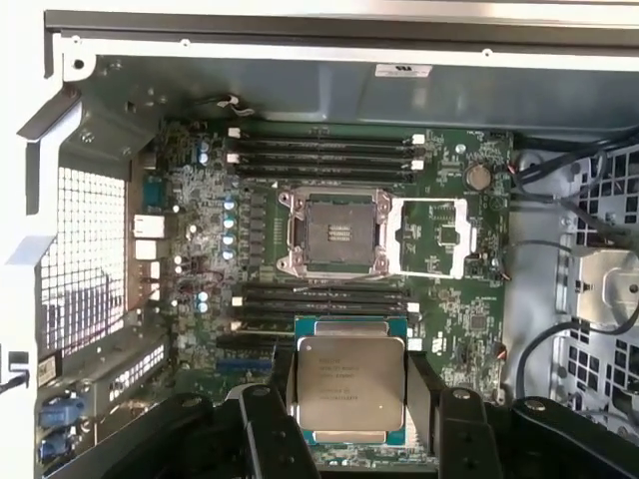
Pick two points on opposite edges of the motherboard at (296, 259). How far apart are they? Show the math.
Actual span ≈ 28.2 cm
Edges: (167, 259), (500, 259)
Span in pixels = 500 − 167 = 333 px
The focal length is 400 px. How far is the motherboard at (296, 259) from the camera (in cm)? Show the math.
Distance = focal length × actual span / span in pixels = 400 × 28.2 / 333 = 33.9 cm
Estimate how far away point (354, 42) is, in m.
0.179
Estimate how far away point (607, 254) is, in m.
0.252
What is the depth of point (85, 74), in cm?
18.1
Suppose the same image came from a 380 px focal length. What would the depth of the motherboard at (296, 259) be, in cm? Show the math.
Distance = focal length × actual span / span in pixels = 380 × 28.2 / 333 = 32.2 cm
